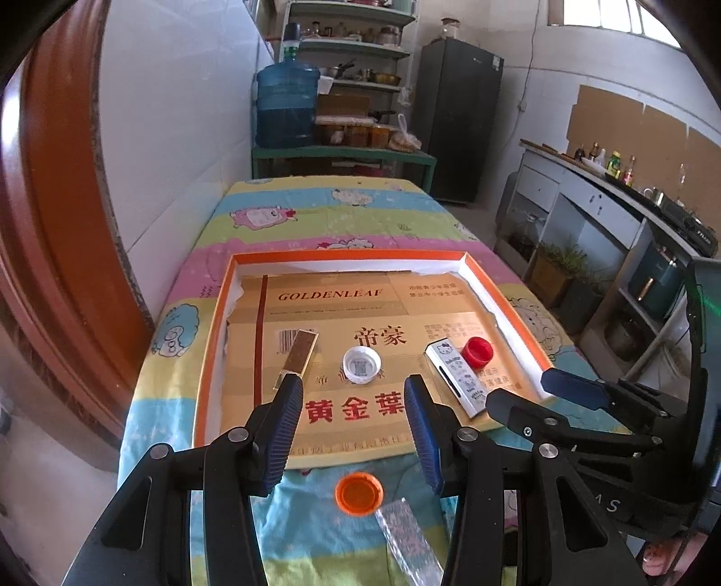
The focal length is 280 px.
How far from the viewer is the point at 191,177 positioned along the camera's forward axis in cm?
37.0

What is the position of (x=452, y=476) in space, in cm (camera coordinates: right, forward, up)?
(2.7, 6.3, -4.6)

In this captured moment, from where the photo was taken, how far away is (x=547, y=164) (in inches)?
40.67

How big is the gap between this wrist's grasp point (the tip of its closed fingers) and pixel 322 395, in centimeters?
9.0

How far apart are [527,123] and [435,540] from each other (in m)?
2.530

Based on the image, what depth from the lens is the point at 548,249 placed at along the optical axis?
3.886 ft

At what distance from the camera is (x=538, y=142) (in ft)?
4.917

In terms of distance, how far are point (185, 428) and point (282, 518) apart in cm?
9.9

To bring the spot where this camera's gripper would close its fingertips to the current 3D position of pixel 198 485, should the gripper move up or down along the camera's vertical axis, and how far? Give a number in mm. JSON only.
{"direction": "down", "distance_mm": 18}

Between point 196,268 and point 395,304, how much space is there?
0.857 feet

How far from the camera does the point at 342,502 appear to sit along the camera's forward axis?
146mm

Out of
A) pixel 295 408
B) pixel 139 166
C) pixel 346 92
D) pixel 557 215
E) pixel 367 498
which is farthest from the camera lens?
pixel 346 92

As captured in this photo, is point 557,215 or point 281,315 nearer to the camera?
point 281,315

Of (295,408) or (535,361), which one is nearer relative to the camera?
(295,408)

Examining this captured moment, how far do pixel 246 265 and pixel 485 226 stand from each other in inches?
81.72

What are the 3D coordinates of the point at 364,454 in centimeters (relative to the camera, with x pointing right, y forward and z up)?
(0.6, 17.0, -9.8)

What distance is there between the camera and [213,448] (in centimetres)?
6.7

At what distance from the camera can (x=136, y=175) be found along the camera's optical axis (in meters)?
0.205

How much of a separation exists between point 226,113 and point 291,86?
1.682ft

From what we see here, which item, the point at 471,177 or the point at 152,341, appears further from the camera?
the point at 471,177

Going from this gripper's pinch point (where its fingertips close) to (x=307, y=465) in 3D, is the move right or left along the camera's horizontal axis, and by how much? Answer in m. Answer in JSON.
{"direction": "left", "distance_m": 0.031}

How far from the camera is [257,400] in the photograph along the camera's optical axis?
0.650ft

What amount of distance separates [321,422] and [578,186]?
4.685 ft

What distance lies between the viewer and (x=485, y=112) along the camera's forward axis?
65.81 inches

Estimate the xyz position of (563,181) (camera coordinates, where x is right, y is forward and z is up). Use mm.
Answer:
(1019, 968, 622)

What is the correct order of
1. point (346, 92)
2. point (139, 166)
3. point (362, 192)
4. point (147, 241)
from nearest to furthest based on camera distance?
point (139, 166), point (147, 241), point (362, 192), point (346, 92)

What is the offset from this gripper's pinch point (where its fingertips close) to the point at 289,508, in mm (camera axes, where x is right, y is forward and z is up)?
(-42, 12, -93)
